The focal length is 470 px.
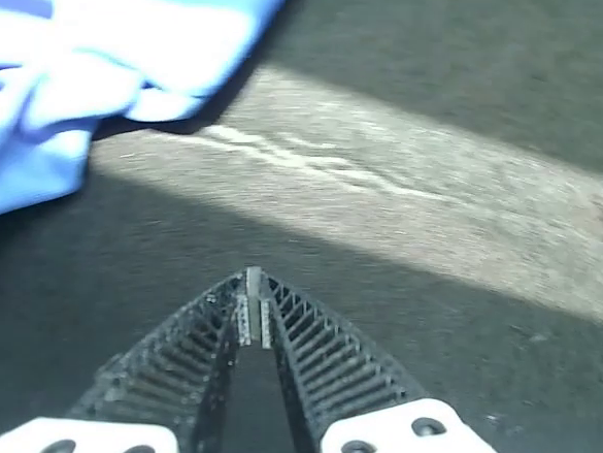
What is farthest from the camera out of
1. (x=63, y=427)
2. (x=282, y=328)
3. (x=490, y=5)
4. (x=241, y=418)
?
(x=241, y=418)

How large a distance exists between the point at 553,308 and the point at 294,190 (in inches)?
6.16

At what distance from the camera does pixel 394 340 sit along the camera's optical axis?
0.26 meters

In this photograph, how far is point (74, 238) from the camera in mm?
242

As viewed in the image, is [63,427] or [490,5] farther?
[490,5]

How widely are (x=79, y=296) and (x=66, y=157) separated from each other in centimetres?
7.7

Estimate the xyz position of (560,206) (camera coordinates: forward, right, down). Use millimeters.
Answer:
(241, 132, -10)

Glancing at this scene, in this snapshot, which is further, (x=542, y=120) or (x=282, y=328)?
(x=542, y=120)

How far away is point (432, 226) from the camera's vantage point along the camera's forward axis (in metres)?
0.24

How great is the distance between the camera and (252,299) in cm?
12.8

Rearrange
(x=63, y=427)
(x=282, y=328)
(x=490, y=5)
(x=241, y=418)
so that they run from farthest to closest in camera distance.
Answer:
(x=241, y=418)
(x=490, y=5)
(x=282, y=328)
(x=63, y=427)

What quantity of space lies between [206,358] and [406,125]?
0.527 feet

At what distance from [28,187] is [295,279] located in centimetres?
13.5

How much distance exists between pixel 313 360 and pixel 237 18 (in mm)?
156

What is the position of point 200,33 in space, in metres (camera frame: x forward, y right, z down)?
(0.199, -0.043, -0.082)

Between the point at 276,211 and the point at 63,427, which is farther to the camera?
the point at 276,211

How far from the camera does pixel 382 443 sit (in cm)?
7.5

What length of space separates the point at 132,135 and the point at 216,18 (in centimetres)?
7.0

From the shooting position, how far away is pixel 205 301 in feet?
0.39

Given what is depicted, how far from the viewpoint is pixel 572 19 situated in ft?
0.67

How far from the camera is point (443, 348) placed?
10.36 inches

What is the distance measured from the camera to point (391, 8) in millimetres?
203

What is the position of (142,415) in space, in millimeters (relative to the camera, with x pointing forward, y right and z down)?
(81, -27, 32)
